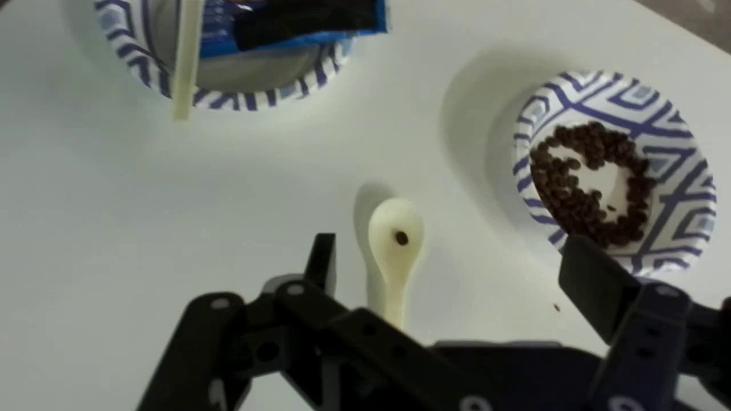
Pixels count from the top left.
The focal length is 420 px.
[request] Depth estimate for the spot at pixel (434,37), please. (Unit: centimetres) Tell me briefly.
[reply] The spot at pixel (434,37) sits about 31.7 centimeters away.
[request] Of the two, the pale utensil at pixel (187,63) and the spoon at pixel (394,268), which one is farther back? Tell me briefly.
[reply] the spoon
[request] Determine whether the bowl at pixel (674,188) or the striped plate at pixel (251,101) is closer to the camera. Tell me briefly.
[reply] The striped plate is nearer.
